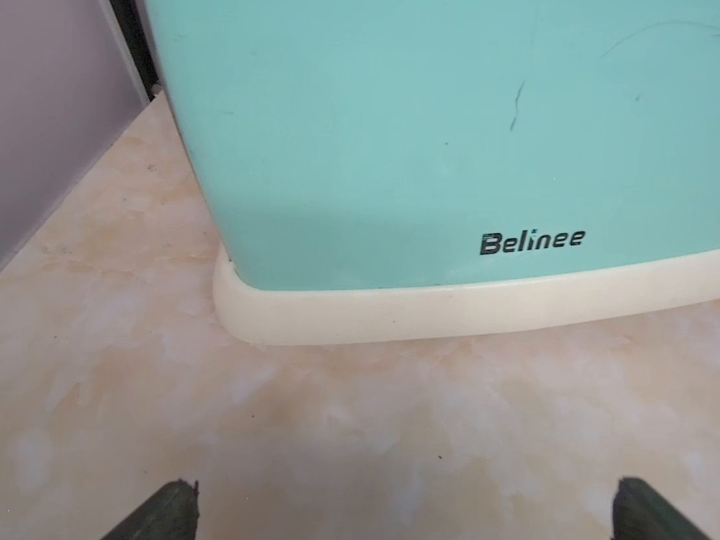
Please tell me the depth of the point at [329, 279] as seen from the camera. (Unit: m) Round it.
About 0.18m
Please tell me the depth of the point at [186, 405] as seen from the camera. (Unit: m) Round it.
About 0.20m
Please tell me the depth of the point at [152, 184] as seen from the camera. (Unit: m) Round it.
About 0.30m
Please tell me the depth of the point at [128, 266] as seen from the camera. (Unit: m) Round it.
About 0.25m
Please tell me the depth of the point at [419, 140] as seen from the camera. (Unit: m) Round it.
About 0.14m
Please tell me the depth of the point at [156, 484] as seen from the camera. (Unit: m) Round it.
About 0.18m
